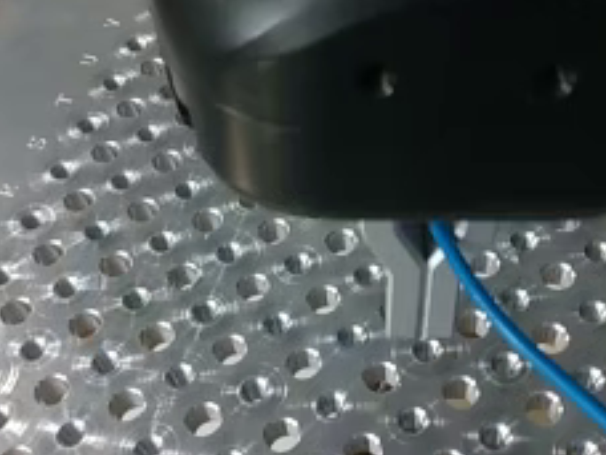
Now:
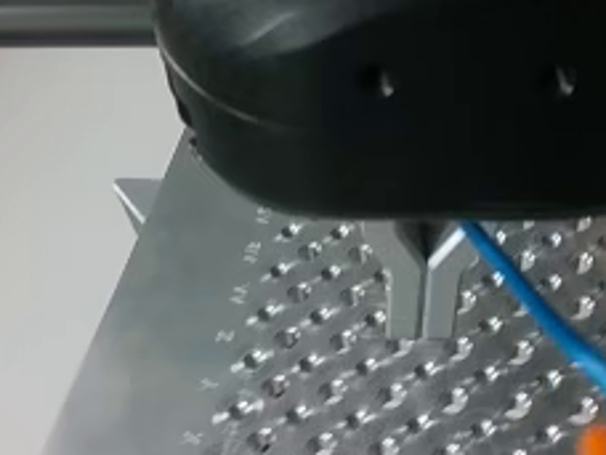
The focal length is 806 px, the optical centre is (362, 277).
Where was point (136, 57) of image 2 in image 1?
out of view
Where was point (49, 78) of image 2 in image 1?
out of view
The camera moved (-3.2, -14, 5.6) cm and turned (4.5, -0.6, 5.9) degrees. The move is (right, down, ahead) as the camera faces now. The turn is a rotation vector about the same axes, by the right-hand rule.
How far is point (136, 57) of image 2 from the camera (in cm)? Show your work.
Same point in image 1: out of view, so can't triangulate
Depth by eye ≈ 161.8 cm
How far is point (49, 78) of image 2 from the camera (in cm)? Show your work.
Same point in image 1: out of view, so can't triangulate
Depth by eye ≈ 160.8 cm
